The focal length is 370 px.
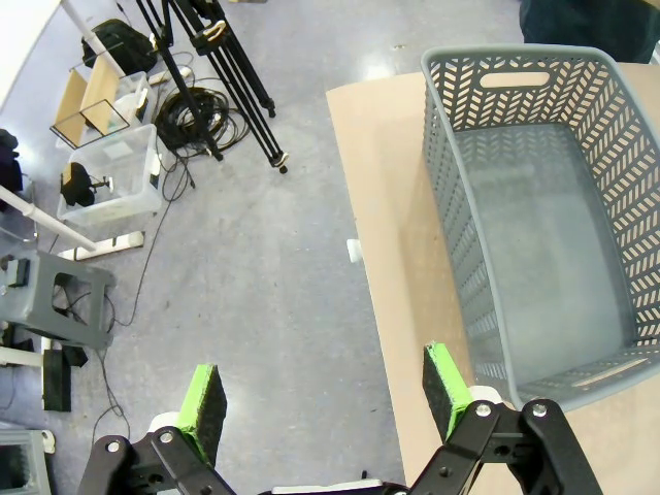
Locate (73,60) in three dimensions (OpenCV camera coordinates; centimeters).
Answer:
(-198.0, -146.2, 211.0)

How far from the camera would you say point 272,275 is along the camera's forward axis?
1.312 metres

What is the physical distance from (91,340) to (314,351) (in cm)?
86.8

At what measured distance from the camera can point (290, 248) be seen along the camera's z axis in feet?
4.382

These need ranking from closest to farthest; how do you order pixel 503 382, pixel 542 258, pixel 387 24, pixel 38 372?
pixel 503 382
pixel 542 258
pixel 38 372
pixel 387 24

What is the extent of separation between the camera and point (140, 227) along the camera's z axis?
57.51 inches

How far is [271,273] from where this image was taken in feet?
4.317

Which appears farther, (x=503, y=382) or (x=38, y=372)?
(x=38, y=372)

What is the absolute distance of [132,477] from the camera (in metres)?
0.081

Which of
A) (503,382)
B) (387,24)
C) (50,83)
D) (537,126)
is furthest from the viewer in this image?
(50,83)

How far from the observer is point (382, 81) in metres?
0.440

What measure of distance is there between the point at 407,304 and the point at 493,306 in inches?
5.19

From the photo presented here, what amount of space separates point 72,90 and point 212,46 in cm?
111.2

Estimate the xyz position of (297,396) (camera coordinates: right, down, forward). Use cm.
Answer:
(-11.2, 48.3, 116.9)

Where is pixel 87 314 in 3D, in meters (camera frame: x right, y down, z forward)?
(-1.071, 0.278, 1.379)

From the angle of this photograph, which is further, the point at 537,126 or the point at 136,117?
the point at 136,117

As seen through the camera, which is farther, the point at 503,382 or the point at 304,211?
the point at 304,211

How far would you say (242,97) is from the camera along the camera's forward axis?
1.088 meters

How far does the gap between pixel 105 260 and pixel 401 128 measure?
1.494 metres

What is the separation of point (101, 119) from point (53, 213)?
64.6cm

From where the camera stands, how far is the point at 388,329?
1.135ft

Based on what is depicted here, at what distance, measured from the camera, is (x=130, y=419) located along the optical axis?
1207mm

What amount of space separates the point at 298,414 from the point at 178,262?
2.404 feet
